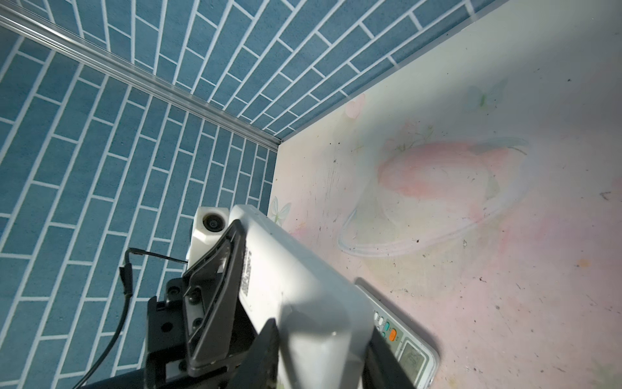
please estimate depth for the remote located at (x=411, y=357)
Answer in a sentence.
The remote located at (x=411, y=357) lies at roughly 24.8 centimeters from the camera.
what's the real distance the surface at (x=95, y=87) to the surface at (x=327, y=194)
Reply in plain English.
Straight-line distance, the surface at (x=95, y=87) to the surface at (x=327, y=194): 55.2 centimeters.
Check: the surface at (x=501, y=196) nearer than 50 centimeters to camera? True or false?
True.
